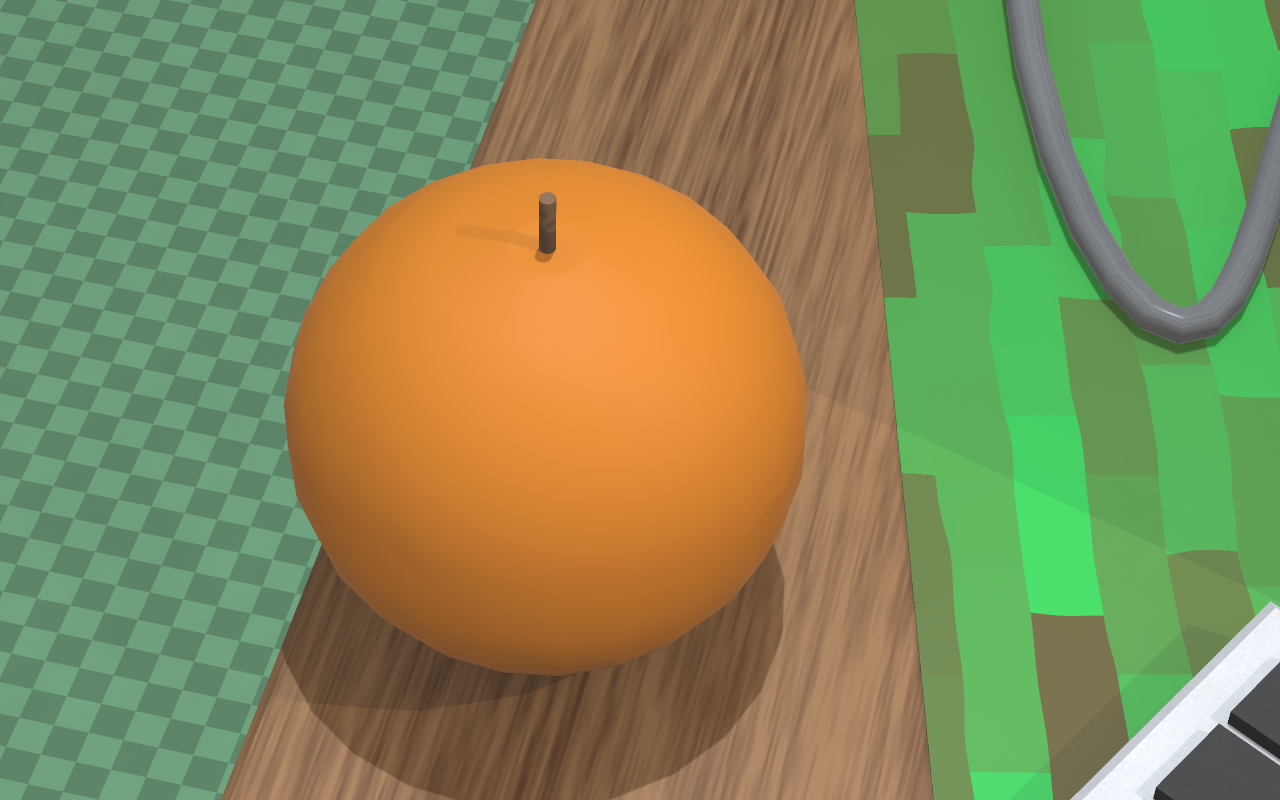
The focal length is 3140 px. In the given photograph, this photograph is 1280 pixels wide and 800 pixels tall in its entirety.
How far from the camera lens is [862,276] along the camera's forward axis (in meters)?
0.56

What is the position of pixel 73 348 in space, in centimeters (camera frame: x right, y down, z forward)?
(-30.2, -2.7, 167.1)

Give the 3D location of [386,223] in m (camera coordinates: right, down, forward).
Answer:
(-0.038, -0.027, 0.473)

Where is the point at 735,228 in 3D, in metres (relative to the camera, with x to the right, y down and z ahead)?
(0.017, -0.031, 0.566)

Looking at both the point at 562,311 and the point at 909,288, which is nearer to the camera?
the point at 562,311

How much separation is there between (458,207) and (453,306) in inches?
0.80

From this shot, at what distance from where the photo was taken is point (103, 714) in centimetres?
151.5

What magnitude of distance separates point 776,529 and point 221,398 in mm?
1198

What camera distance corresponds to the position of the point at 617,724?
1.617ft

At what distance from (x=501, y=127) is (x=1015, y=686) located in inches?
6.02

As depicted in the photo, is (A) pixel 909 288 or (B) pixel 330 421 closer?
(B) pixel 330 421

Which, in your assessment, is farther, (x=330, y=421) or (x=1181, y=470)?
(x=1181, y=470)

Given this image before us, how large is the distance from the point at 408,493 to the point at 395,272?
3.3 cm

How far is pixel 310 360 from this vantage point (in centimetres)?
46.8

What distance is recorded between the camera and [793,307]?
1.815 feet

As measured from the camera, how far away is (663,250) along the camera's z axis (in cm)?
46.2

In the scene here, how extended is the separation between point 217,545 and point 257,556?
2.2 centimetres

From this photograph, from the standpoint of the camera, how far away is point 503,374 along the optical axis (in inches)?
17.63

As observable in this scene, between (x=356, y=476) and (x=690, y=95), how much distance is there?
0.513 ft

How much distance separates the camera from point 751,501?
0.46 meters

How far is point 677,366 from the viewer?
45.2cm
